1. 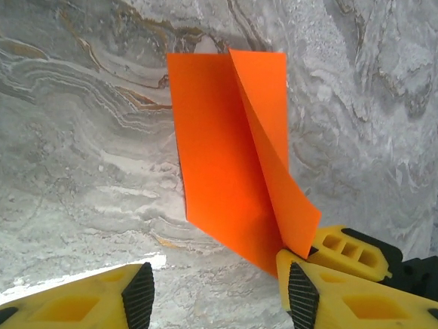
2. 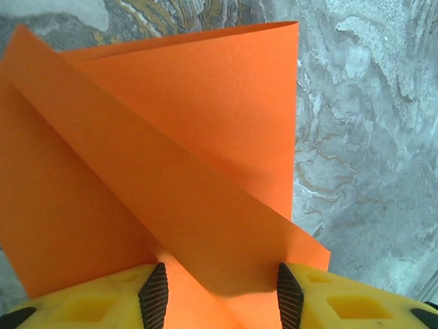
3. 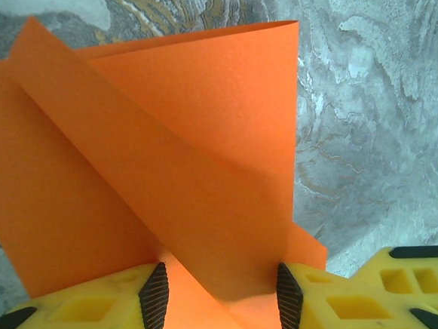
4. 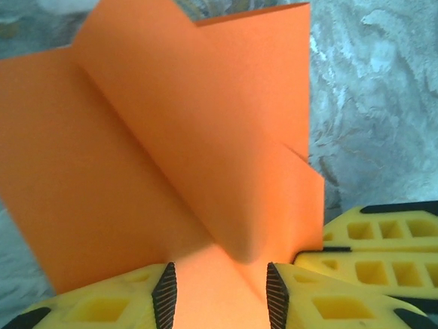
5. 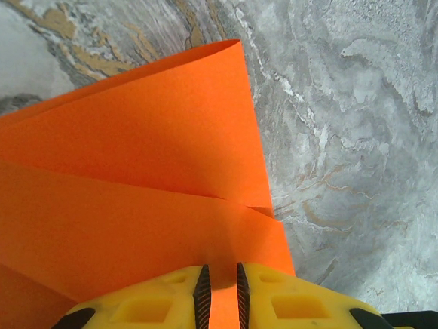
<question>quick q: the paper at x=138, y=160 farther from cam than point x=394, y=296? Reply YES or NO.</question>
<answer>NO.</answer>
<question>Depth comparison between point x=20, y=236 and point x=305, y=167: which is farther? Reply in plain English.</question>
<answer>Point x=305, y=167 is further.</answer>
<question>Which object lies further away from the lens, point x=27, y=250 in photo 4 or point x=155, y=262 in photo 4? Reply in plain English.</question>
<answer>Point x=155, y=262 in photo 4, by depth.</answer>
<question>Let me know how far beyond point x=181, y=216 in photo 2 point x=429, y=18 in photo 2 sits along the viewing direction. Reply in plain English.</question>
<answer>Around 4.6 inches deeper.</answer>
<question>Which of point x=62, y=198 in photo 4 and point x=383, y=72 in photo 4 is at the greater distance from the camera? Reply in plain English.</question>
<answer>The farther one is point x=383, y=72 in photo 4.</answer>
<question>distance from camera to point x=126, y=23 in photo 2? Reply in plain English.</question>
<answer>Roughly 2.7 inches from the viewpoint.</answer>
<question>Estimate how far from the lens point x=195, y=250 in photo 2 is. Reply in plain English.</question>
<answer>Roughly 3.1 inches.</answer>
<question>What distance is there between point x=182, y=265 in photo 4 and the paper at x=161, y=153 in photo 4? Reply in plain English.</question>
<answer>1.6 inches or so.</answer>
